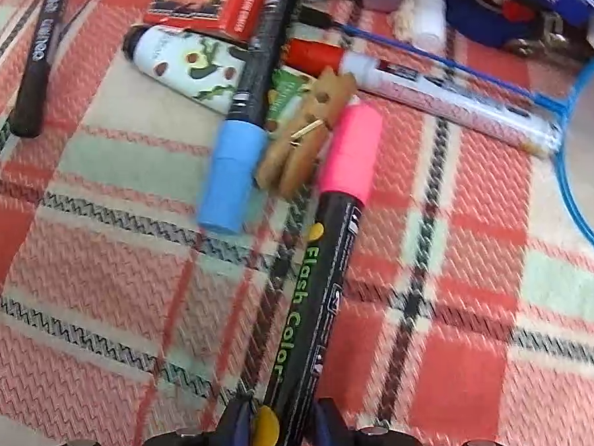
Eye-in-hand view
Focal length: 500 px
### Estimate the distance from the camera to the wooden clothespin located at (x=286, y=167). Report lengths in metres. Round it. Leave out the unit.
0.18

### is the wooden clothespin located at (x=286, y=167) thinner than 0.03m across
Yep.

